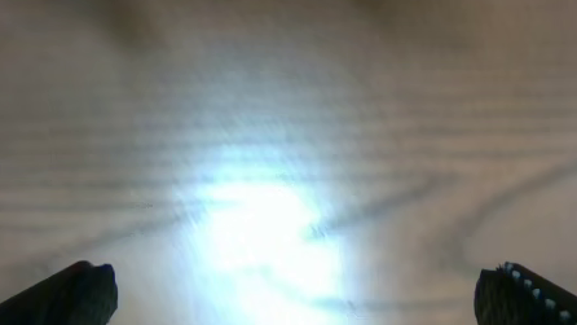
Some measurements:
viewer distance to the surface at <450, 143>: 18.9 centimeters.
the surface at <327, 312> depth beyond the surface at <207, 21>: 6.2 centimeters.
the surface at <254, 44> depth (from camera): 16.0 centimeters.
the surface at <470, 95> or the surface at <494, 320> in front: The surface at <494, 320>.
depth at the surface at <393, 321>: 22.6 centimeters.
